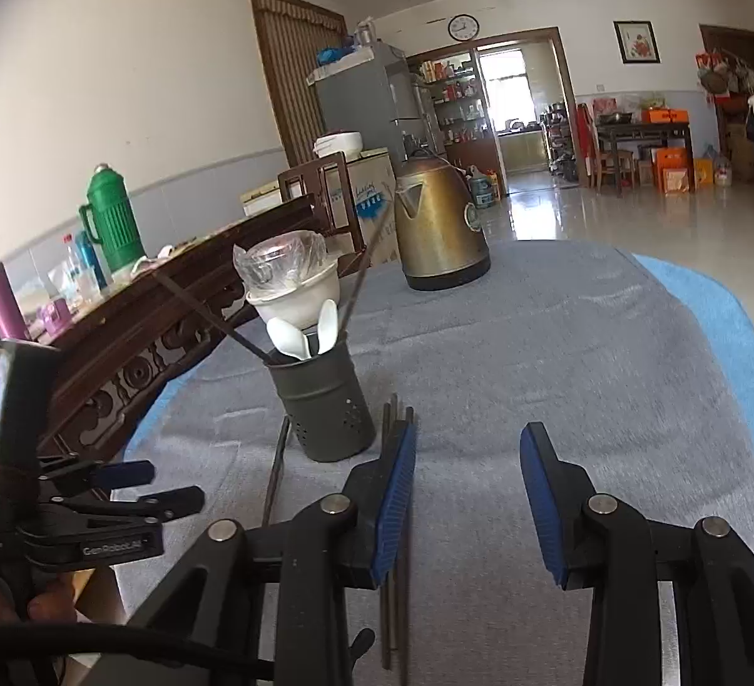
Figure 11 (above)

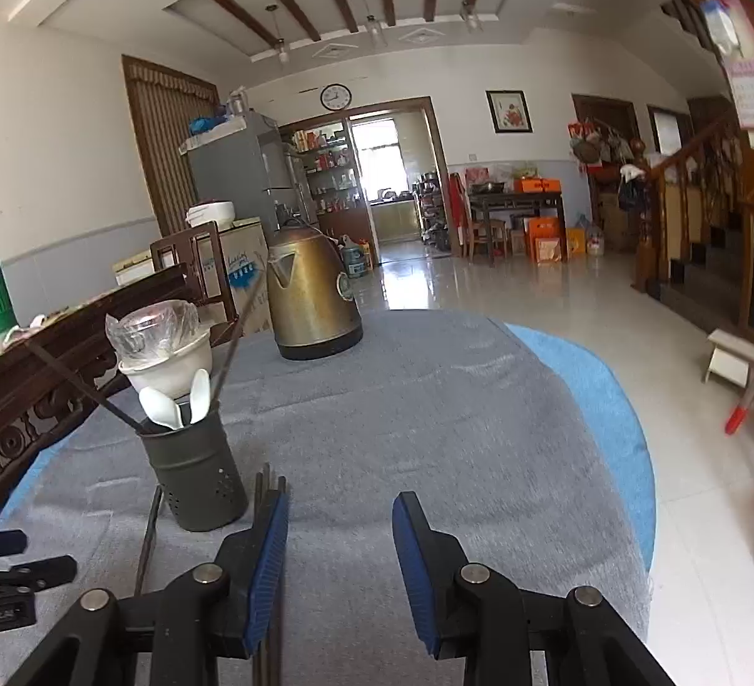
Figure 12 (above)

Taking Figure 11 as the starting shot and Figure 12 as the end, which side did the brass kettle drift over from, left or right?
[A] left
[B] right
[B] right
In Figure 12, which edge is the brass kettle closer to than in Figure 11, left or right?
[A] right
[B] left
[B] left
